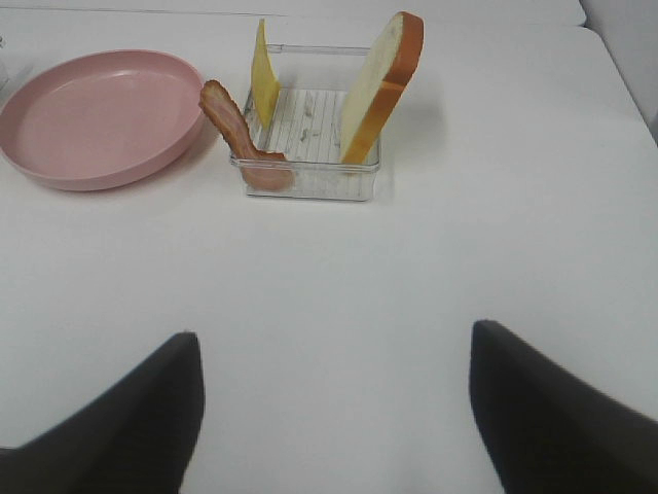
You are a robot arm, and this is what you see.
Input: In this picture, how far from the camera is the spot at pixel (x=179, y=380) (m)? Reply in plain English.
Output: Seen from the camera, the spot at pixel (x=179, y=380) lies at a depth of 0.101m.
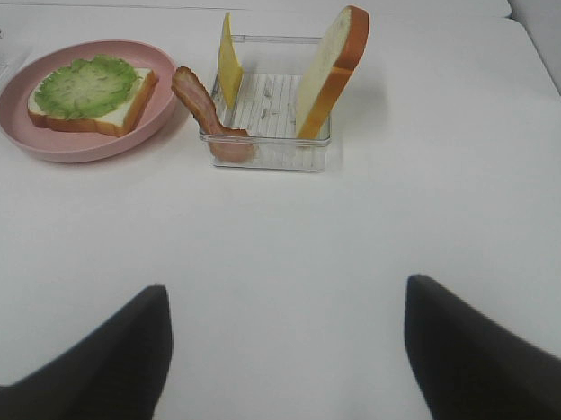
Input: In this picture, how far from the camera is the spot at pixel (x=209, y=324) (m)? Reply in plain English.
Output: Seen from the camera, the spot at pixel (x=209, y=324) lies at a depth of 0.376m.
